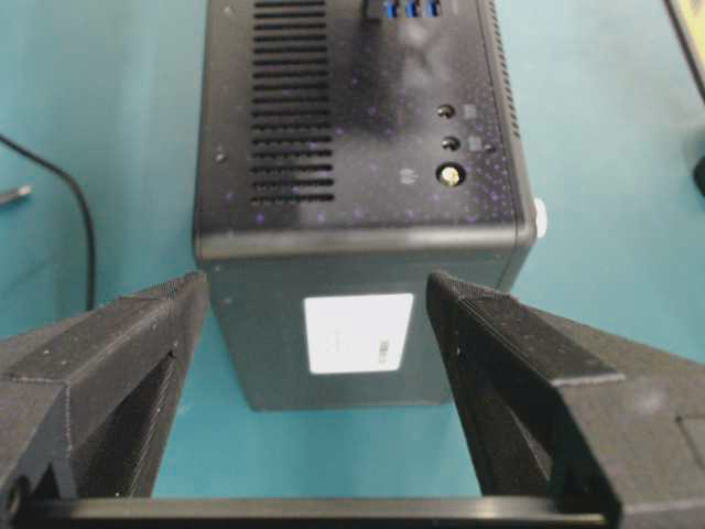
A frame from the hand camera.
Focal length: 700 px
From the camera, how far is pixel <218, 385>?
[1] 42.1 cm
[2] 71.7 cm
[1] 42.1 cm
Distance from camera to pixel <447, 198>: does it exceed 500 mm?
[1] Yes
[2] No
[2] No
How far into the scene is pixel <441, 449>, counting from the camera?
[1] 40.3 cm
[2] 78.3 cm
[1] 40.3 cm
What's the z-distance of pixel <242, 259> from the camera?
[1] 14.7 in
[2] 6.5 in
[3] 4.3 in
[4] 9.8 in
[4] 9.8 in
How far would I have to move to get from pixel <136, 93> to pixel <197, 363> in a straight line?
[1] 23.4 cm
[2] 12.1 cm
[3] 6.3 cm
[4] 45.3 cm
[1] 23.4 cm
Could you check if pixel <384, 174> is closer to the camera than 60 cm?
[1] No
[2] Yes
[2] Yes
